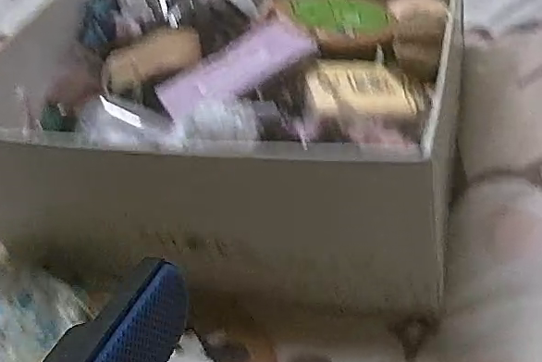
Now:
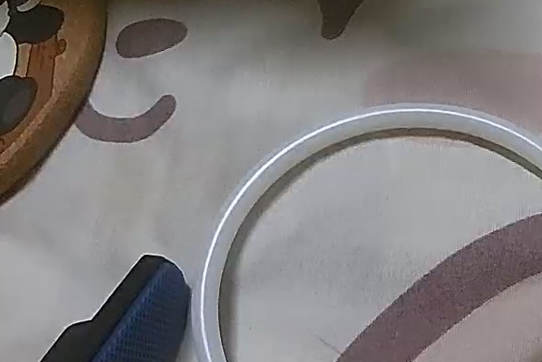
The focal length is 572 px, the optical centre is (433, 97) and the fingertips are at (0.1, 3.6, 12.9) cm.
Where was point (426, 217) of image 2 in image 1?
out of view
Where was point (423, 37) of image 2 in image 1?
[458, 360]
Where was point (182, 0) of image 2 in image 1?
[322, 343]
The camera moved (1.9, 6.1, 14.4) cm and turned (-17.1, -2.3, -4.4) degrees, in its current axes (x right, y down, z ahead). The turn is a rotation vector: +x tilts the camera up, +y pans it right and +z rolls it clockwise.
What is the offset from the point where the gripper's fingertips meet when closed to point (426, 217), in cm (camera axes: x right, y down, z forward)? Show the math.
In image 1: out of view, so can't triangulate
Estimated depth ≈ 10.9 cm
Right of the camera = (x - centre x) × depth / focal length = (426 - 433) × 10.9 / 572 = -0.1 cm
Down from the camera = (y - centre y) × depth / focal length = (217 - 97) × 10.9 / 572 = 2.3 cm
Offset = (right, down, depth) - fingertips = (-0.1, 2.3, 10.9) - (0.1, 3.6, 12.9) = (-0.2, -1.3, -2.0) cm
Between the fingers? no
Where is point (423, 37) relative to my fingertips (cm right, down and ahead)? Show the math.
In image 1: (458, 360)
Lens distortion: too large to triangulate
Estimated depth ≈ 13.7 cm
Right of the camera = (x - centre x) × depth / focal length = (423 - 433) × 13.7 / 572 = -0.2 cm
Down from the camera = (y - centre y) × depth / focal length = (37 - 97) × 13.7 / 572 = -1.4 cm
Offset = (right, down, depth) - fingertips = (-0.2, -1.4, 13.7) - (0.1, 3.6, 12.9) = (-0.3, -5.0, 0.8) cm
Between the fingers? no
